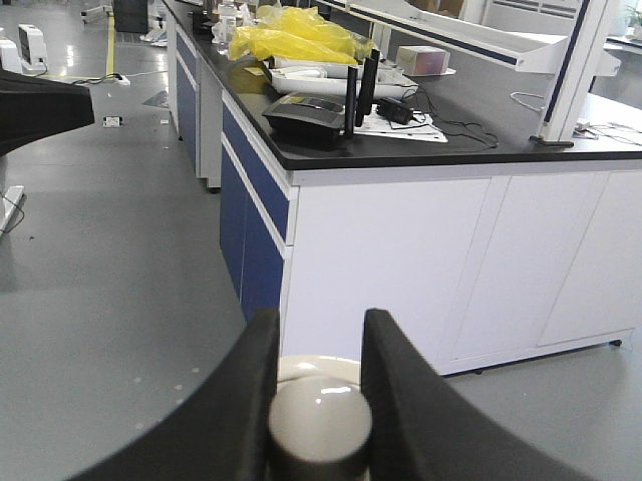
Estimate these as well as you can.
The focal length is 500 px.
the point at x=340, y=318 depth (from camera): 128 centimetres
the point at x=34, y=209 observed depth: 236 centimetres
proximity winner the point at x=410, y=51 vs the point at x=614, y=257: the point at x=614, y=257
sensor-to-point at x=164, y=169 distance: 293 centimetres
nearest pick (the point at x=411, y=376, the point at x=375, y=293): the point at x=411, y=376
